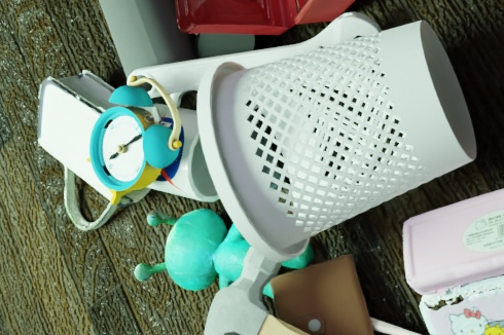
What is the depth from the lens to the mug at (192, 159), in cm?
100.0
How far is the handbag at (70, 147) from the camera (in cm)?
108.7
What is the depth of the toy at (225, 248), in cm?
98.0
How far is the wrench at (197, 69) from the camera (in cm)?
95.7
